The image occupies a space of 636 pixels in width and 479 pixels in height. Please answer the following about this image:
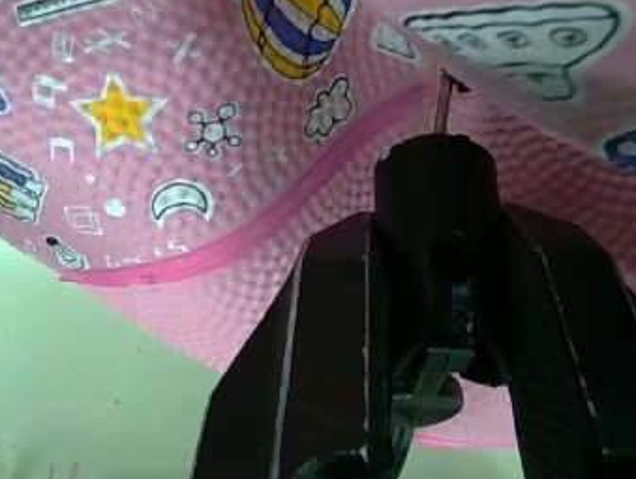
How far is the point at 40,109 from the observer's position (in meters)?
0.103

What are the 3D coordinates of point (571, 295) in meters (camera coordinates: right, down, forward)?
(0.025, 0.006, 0.071)

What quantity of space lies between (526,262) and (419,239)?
0.044 ft

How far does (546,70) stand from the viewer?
2.51 inches

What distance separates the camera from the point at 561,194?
105 mm

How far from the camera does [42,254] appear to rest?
0.117 m

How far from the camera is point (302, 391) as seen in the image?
2.60 inches

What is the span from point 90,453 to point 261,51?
0.195 m

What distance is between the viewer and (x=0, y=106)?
0.104 m

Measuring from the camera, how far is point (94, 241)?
0.112 m

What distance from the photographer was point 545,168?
4.23 inches

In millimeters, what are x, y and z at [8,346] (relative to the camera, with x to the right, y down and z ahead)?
(-112, 38, 273)

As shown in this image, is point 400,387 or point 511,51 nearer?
point 511,51

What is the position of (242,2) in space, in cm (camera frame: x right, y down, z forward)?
(-1.1, -3.4, 10.2)

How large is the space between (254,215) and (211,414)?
5.0 cm

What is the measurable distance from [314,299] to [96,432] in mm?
204

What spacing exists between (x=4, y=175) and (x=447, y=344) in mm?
69

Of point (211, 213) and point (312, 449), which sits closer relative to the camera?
point (312, 449)

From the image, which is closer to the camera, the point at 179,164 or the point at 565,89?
the point at 565,89

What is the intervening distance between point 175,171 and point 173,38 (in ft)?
0.062

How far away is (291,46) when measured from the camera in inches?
4.27
